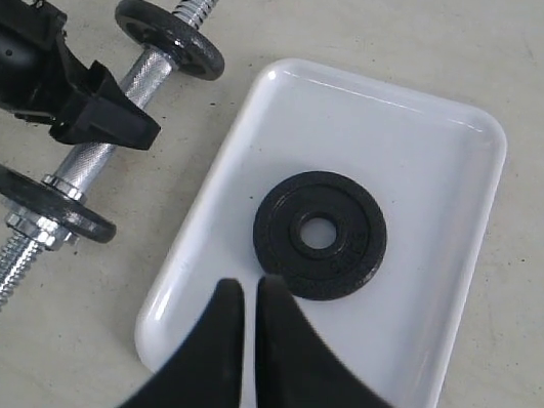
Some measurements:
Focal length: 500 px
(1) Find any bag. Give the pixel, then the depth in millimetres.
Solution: I can't tell, because I don't see any bag.
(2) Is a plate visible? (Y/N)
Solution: Y
